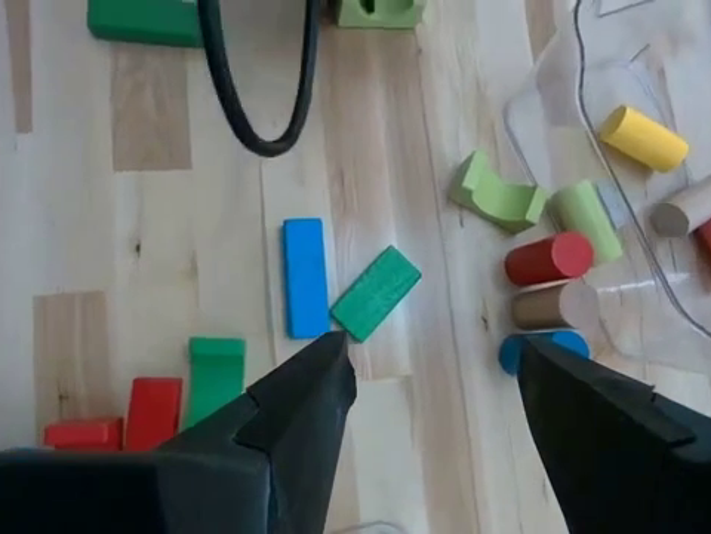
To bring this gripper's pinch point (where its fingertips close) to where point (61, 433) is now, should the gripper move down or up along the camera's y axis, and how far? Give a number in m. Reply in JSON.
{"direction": "down", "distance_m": 0.066}

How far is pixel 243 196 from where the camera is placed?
31.8cm

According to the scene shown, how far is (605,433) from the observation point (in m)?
0.07

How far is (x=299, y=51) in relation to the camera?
1.120ft

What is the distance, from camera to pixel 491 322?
333 mm

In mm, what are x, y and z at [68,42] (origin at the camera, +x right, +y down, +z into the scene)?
(-181, -142, 314)

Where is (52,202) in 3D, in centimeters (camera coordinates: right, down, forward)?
(-18.0, -3.8, 29.7)

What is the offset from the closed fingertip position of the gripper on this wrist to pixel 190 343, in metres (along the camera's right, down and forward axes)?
(-0.111, 0.024, 0.166)

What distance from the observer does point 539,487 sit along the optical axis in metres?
0.32

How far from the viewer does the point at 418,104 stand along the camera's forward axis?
0.35m

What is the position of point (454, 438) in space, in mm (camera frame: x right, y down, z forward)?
(66, 115, 315)

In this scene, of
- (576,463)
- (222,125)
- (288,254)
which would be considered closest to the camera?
(576,463)

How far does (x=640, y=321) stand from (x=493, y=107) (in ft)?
0.66

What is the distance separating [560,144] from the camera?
0.37m

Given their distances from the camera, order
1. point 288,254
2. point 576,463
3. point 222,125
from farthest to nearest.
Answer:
1. point 222,125
2. point 288,254
3. point 576,463

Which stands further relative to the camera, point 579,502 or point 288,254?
point 288,254

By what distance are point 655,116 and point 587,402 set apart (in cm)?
41.3

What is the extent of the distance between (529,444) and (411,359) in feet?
0.34

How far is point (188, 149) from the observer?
31.6 centimetres

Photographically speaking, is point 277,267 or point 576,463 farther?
point 277,267

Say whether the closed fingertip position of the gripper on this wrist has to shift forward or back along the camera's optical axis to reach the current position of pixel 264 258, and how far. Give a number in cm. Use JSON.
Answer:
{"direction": "forward", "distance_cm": 20.5}

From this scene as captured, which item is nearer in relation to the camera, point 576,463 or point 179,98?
point 576,463

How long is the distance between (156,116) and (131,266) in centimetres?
9.8

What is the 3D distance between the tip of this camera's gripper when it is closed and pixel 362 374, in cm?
21.0

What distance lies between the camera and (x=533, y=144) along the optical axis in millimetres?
363

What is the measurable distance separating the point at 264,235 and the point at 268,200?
0.02 meters

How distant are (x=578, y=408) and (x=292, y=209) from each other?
10.46 inches
